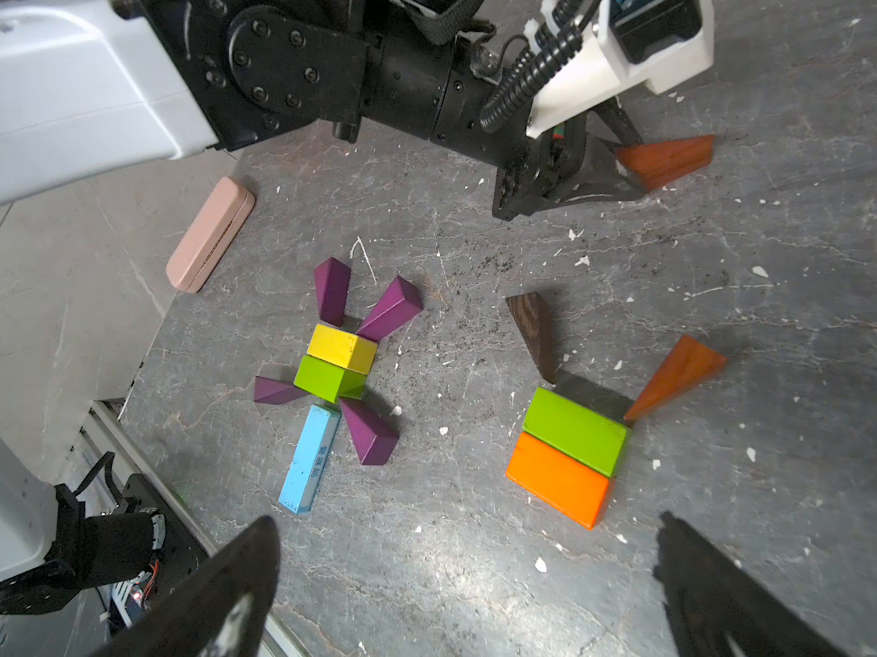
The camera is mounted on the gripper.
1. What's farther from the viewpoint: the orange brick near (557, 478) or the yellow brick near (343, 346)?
the yellow brick
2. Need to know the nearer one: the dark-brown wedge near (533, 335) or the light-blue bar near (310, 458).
the dark-brown wedge
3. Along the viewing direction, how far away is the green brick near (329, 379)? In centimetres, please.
around 34.4 centimetres
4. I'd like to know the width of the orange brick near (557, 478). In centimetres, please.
around 3.0 centimetres
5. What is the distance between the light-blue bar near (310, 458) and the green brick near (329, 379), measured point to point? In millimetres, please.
around 70 millimetres
